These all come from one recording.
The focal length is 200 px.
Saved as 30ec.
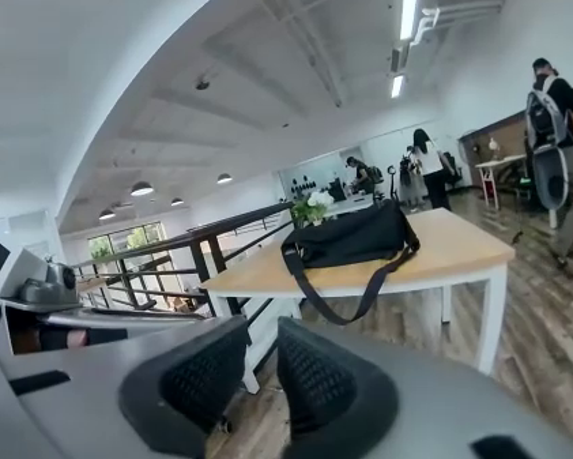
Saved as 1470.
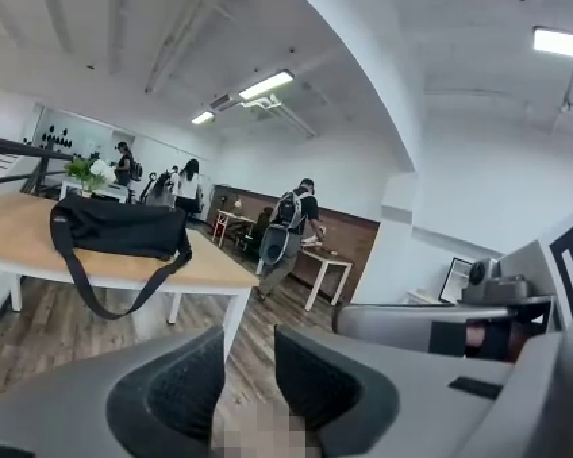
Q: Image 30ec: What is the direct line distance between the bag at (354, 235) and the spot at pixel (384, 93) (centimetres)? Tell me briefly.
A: About 618.3 cm apart.
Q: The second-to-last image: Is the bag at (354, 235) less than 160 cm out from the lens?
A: Yes
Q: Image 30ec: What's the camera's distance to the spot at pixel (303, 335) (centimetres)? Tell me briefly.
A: Approximately 9.1 cm.
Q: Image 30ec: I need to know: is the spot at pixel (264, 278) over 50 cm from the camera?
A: Yes
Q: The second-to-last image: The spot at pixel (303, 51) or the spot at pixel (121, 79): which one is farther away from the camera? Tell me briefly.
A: The spot at pixel (303, 51) is further.
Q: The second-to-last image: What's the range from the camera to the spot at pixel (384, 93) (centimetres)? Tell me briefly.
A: Somewhere near 489.2 cm.
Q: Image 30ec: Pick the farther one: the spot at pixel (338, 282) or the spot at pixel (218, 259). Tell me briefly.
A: Looks like the spot at pixel (218, 259).
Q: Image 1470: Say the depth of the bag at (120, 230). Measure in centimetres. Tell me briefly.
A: It's 53.2 cm away.
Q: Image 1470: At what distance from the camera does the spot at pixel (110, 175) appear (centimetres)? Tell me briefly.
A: It's roughly 67.0 cm from the lens.
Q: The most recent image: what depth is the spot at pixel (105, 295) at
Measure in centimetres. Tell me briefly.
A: 119.9 cm, roughly.
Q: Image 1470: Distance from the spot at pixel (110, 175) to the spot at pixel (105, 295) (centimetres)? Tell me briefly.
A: Around 115.5 cm, point to point.
